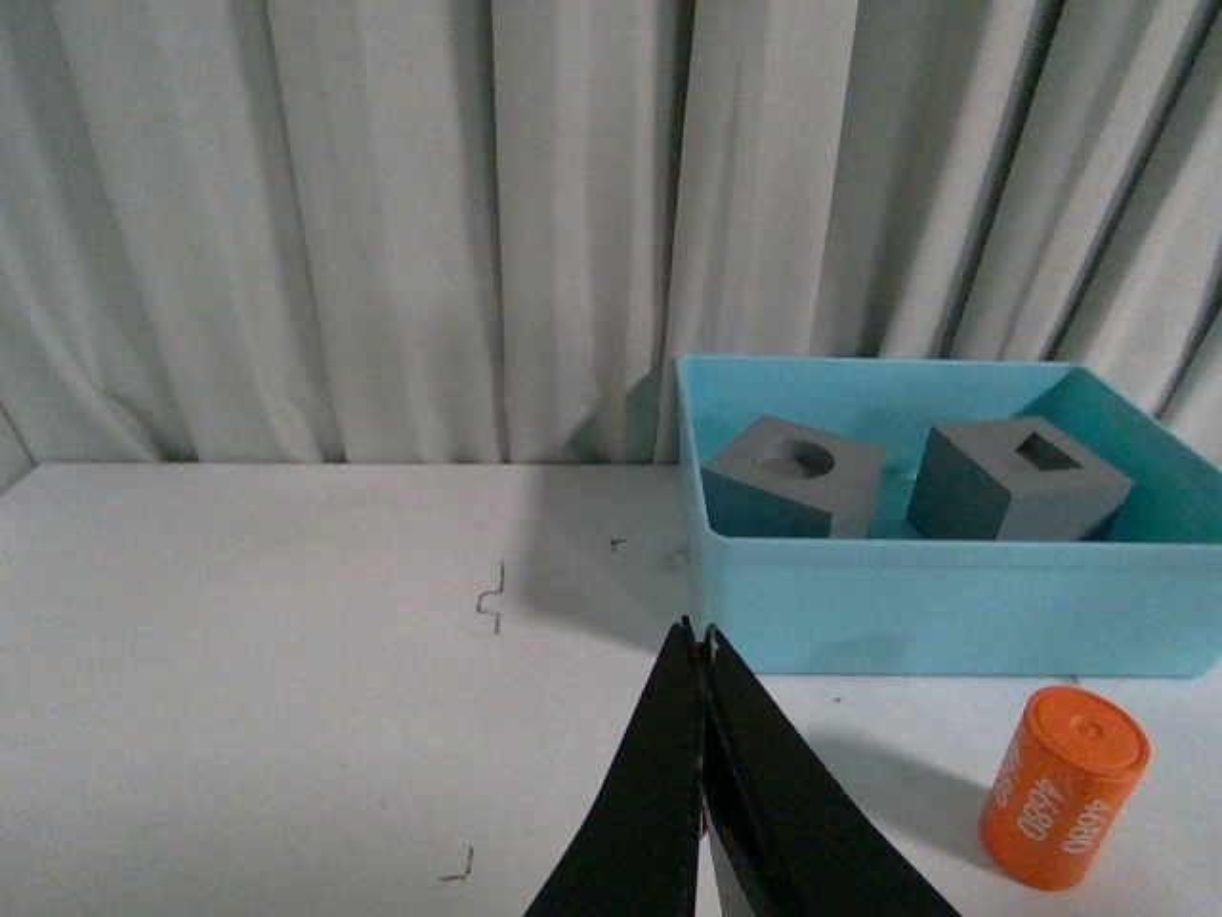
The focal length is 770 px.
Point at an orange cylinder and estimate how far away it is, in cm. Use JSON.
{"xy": [1075, 759], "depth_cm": 29.6}
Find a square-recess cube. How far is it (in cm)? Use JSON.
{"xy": [1012, 478], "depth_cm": 46.7}
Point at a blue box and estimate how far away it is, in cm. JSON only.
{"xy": [892, 602], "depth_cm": 40.2}
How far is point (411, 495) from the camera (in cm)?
59.4
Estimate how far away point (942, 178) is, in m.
0.512
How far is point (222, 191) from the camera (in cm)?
49.9
